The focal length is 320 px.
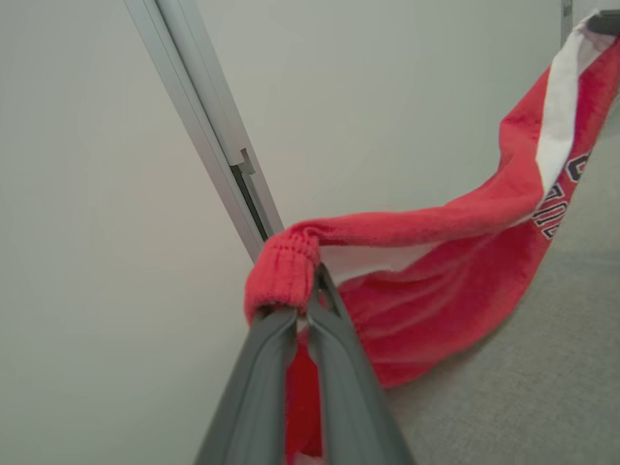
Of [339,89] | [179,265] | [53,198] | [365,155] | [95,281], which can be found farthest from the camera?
[365,155]

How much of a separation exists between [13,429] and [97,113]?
343 millimetres

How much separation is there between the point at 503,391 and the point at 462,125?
61.6 centimetres

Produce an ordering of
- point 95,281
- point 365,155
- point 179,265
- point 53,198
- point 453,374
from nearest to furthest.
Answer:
point 453,374
point 53,198
point 95,281
point 179,265
point 365,155

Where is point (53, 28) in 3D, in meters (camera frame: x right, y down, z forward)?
(-0.229, -0.183, 0.277)

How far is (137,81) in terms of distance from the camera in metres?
0.326

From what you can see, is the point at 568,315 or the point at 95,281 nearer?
the point at 568,315

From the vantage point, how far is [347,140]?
505 millimetres

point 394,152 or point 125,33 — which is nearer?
point 125,33

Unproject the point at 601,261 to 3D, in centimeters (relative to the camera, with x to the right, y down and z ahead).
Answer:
(25.4, 2.5, 26.8)

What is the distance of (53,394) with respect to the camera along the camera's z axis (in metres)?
0.328

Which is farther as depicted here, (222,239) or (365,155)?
(365,155)

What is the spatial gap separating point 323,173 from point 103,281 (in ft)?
1.056

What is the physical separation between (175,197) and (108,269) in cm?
10.8

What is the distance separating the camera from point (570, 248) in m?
0.296

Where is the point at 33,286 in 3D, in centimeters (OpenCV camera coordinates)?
(-27.3, 5.3, 30.2)

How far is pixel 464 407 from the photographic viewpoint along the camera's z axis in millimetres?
199

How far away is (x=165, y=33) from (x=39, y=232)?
0.782ft

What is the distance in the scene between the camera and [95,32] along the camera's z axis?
0.974 ft

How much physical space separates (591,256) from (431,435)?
22.4 centimetres

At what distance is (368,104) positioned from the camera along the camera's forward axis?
515 mm

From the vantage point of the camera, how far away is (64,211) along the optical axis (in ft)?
1.010

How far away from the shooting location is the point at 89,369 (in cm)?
34.6
